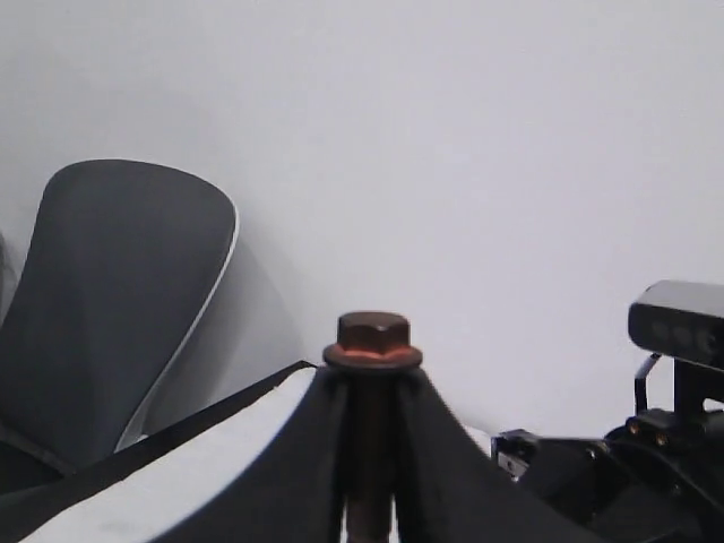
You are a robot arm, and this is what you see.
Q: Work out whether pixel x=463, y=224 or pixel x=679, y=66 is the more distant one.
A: pixel x=463, y=224
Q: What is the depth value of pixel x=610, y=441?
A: 22.3 centimeters
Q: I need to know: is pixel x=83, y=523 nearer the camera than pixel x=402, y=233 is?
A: yes
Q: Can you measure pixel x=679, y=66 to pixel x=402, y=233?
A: 38.2 centimeters
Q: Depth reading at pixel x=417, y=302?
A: 80.1 centimeters
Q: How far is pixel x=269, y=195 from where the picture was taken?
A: 87.0 centimeters
